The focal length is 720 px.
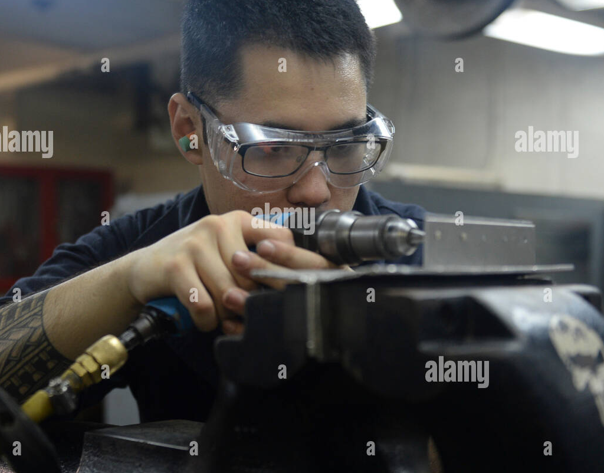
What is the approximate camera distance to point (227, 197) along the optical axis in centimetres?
129

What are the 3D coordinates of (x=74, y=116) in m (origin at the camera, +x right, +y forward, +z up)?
(-1.71, 5.37, 0.90)

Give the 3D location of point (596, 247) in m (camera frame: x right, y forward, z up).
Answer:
(1.30, 3.23, -0.05)

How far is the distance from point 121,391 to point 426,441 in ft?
6.63

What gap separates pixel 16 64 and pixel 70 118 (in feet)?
1.76

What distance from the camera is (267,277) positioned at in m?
0.67

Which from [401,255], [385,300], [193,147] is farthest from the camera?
[193,147]

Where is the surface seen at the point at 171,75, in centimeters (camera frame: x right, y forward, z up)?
(-89, 492, 110)

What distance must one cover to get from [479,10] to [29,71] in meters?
3.13

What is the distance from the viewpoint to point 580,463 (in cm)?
59

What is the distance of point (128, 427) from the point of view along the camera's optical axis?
0.83m

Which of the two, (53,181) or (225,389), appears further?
(53,181)

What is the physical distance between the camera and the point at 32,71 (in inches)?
181

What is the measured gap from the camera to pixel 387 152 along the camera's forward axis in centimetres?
129

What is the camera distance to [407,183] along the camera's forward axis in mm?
2443

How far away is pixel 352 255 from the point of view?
0.77m

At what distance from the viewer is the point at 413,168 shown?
3.32 m

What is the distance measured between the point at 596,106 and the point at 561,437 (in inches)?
168

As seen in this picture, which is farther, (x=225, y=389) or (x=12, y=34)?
(x=12, y=34)

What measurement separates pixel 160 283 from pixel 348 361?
300 mm

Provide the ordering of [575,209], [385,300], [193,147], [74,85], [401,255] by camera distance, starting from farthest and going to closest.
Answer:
[74,85], [575,209], [193,147], [401,255], [385,300]

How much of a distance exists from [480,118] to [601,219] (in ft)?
5.41

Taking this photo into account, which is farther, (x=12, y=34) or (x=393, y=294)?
(x=12, y=34)
